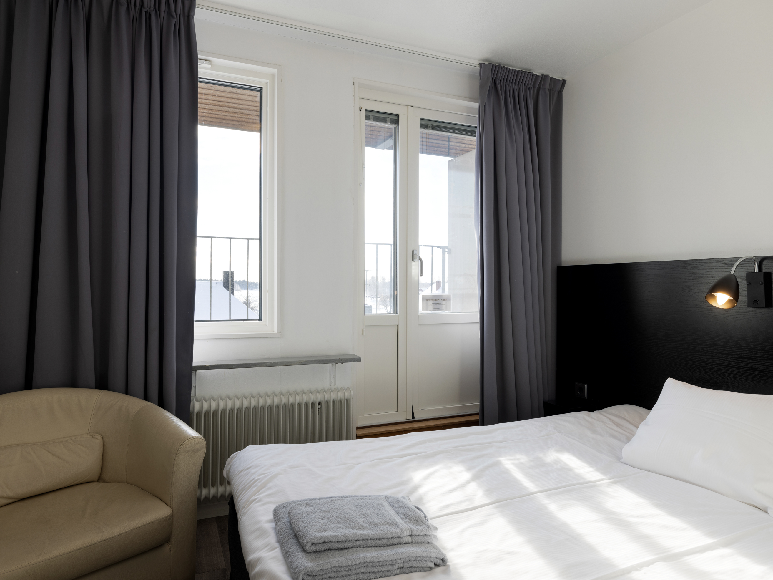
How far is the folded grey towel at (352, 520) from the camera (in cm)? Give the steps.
Endpoints: (292, 526), (425, 515)
Actual span ≈ 34.8 cm
Span in the image = √((425 − 292)² + (526 − 515)²) = 133 px
Focal length ≈ 480 px
Distance = focal length × actual span ÷ span in the image = 480 × 34.8 ÷ 133 = 125.6 cm
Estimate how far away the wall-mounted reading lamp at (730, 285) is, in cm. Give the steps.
Endpoints: (705, 295), (772, 295)
Actual span ≈ 27.9 cm
Span in the image = 772 − 705 = 67 px
Distance = focal length × actual span ÷ span in the image = 480 × 27.9 ÷ 67 = 199.9 cm
